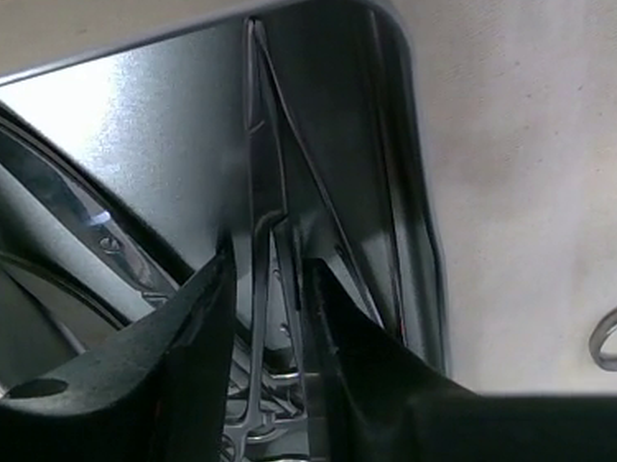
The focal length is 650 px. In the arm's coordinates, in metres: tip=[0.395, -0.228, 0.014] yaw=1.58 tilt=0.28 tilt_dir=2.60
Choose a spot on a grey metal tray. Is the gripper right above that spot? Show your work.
Grey metal tray: at (99, 91)
Where the gripper would land: (266, 268)
Error right in the image: about -0.030 m
Error up in the image: about 0.049 m
Image right, in the arm's axes = (cos(yaw), sin(yaw)) = (cos(1.58), sin(1.58)) = (-0.009, 1.000)
Image up, in the arm's axes = (-sin(yaw), cos(yaw)) = (-1.000, -0.009)
Move = error right * image right + error up * image up = -0.030 * (-0.009, 1.000) + 0.049 * (-1.000, -0.009) = (-0.049, -0.030) m
Goal = tip + move = (0.395, -0.228) + (-0.049, -0.030) = (0.346, -0.258) m
Distance to move = sqrt((-0.049)^2 + (-0.030)^2) = 0.057 m
Lined up (within 0.02 m)? 0.057 >= 0.02, so no
